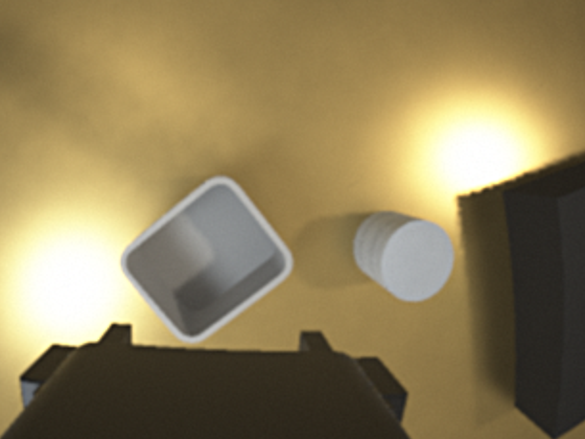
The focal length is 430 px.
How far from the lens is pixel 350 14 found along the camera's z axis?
337 millimetres

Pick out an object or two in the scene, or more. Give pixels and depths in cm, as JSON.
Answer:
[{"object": "bin", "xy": [206, 259], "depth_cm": 33.9}, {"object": "cylinder", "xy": [403, 254], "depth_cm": 30.1}]

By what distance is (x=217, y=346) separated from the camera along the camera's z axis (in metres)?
0.353

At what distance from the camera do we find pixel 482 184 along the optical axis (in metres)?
0.378

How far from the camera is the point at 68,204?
1.037ft

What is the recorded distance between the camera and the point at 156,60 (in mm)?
315

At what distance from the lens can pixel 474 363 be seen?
404 millimetres
